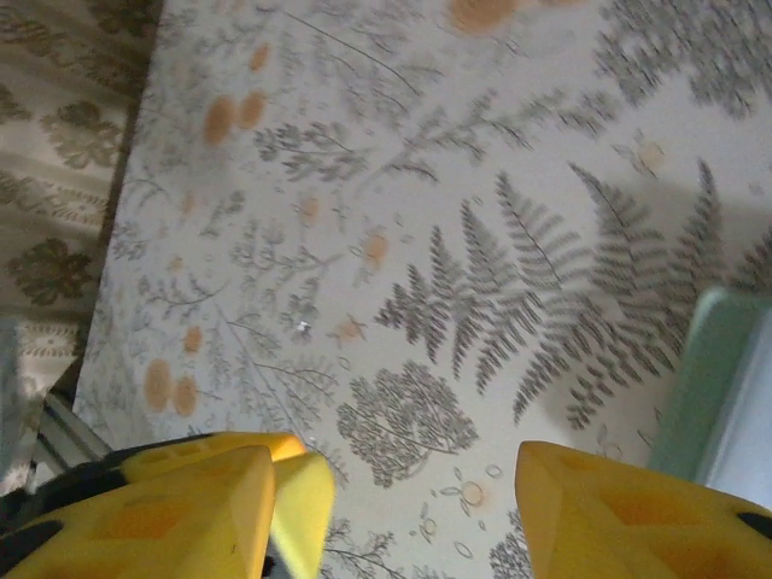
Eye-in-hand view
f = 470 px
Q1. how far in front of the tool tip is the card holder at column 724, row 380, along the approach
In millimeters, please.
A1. Approx. 42 mm

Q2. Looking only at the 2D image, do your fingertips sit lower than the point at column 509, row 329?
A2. Yes

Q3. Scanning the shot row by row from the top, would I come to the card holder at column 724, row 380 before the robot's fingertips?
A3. Yes

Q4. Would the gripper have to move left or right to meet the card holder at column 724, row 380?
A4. Right

